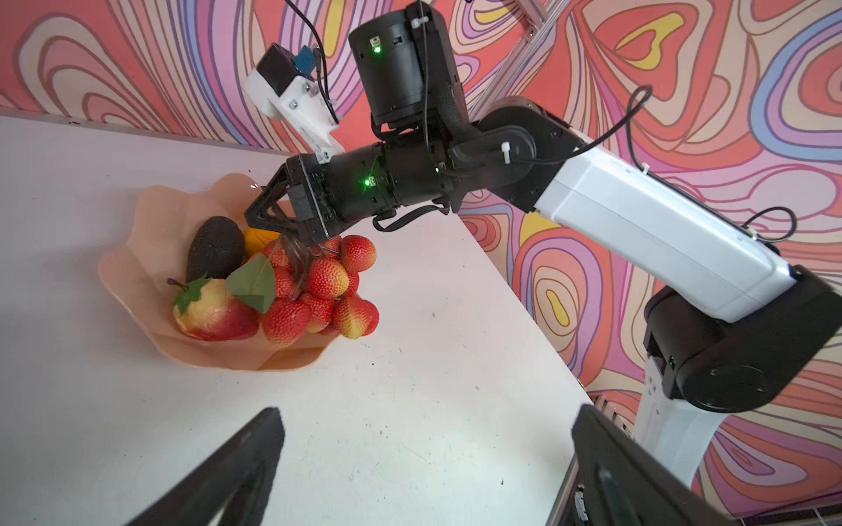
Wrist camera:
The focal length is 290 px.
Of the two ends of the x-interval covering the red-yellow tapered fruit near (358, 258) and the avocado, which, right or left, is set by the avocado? Left.
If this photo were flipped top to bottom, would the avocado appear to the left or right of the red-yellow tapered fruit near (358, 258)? Left.
